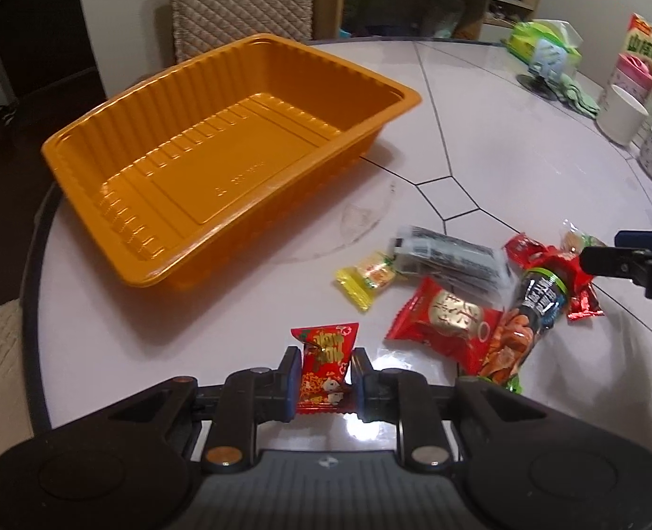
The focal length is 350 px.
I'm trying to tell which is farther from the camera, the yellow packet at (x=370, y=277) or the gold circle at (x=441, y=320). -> the yellow packet
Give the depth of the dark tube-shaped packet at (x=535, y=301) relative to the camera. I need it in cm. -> 22.6 cm
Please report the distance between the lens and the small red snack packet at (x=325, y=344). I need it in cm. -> 15.7 cm
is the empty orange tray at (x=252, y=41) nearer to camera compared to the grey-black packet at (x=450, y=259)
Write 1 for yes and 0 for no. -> 0
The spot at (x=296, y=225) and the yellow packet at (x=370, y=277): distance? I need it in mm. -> 75 mm
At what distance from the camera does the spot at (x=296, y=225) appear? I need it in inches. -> 10.7 in
